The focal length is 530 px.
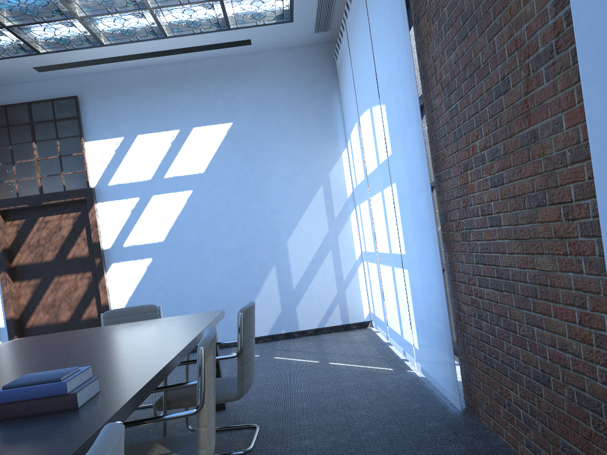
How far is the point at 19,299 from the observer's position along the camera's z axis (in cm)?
725

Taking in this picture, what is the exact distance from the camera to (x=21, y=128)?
715 centimetres

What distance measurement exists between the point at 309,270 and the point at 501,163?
494cm

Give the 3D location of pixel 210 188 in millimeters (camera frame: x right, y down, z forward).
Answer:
(-1281, -826, 7256)

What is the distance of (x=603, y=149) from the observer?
5.13 ft

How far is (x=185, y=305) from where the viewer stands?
285 inches

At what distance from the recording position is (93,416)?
1.69m

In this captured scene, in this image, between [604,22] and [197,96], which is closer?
[604,22]

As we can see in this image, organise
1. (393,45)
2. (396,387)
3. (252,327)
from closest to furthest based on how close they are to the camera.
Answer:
(252,327), (393,45), (396,387)

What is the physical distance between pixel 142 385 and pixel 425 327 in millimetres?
2641

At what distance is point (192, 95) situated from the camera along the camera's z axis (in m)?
7.25

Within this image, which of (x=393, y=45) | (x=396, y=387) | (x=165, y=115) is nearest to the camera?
(x=393, y=45)

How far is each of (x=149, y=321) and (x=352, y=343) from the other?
9.07ft

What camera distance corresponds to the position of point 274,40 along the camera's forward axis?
695 cm

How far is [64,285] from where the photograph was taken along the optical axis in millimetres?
7269

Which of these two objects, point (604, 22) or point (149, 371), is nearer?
point (604, 22)

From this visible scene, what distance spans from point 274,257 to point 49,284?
3.14 metres

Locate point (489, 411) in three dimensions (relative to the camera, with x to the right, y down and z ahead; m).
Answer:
(1.11, 0.97, 3.13)

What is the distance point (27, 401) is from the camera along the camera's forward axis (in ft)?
5.94

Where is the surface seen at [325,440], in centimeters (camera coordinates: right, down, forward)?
(14, 124, 338)

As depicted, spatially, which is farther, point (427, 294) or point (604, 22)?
point (427, 294)

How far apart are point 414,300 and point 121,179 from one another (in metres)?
4.67

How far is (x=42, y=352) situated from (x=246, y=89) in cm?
491
